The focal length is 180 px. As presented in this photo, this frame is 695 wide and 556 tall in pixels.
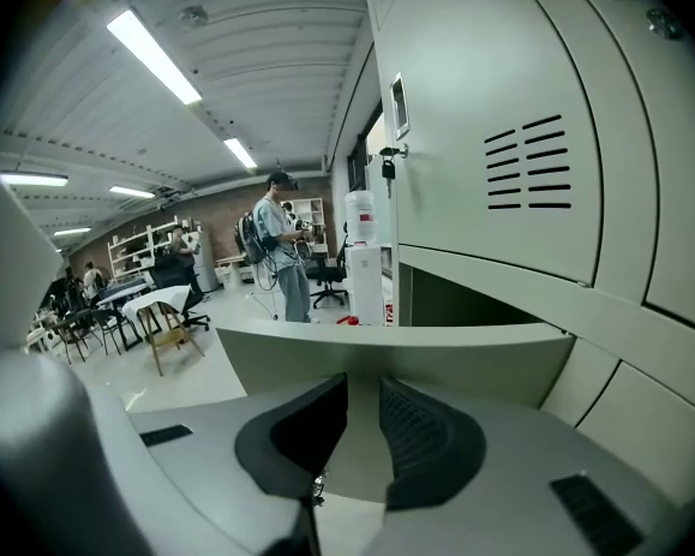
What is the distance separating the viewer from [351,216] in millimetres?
1591

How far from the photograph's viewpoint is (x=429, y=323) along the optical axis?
327mm

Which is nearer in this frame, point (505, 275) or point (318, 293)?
point (505, 275)

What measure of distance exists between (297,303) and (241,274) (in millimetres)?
3699

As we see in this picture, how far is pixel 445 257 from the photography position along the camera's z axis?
183 mm

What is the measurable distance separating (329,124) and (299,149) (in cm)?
107.9

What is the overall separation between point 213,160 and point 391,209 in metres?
4.625

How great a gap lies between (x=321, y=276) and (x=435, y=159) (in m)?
2.628

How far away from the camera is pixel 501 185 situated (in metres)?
0.103

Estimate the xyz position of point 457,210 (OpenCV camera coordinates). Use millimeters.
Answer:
(107, -67, 155)

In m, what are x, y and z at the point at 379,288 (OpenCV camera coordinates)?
(0.300, 0.100, 1.660)

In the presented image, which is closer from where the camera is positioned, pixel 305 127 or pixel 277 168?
pixel 305 127

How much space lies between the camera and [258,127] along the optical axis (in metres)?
2.456

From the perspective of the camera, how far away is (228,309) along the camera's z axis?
2.970 metres

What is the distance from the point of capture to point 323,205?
179.17 inches

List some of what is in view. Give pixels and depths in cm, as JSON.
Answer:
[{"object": "door", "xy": [393, 351], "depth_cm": 10.2}]

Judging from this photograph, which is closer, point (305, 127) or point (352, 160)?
point (305, 127)

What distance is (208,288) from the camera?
13.590 ft
